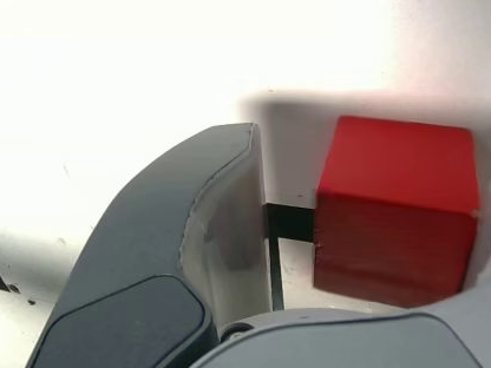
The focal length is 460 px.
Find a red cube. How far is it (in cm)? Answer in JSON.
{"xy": [395, 214], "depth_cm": 11.2}
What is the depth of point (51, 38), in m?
0.17
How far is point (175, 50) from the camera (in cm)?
15.2
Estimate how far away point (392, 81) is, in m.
0.14
